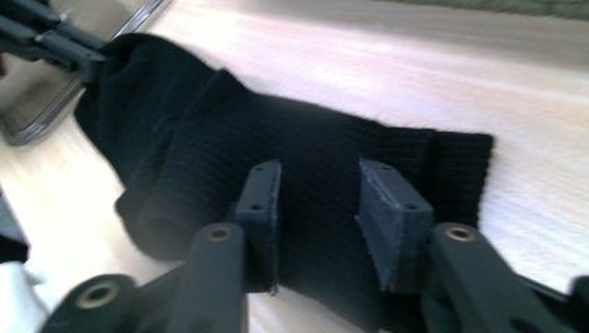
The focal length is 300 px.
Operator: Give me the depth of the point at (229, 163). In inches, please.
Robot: Roughly 5 inches.
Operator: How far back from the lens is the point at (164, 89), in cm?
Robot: Roughly 20 centimetres.
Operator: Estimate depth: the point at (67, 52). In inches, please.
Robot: Roughly 8 inches.
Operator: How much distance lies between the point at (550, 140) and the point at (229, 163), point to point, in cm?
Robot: Roughly 12 centimetres.
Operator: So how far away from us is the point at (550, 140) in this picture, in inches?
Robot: Roughly 4 inches.
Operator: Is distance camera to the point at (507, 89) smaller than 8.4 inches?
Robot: Yes.
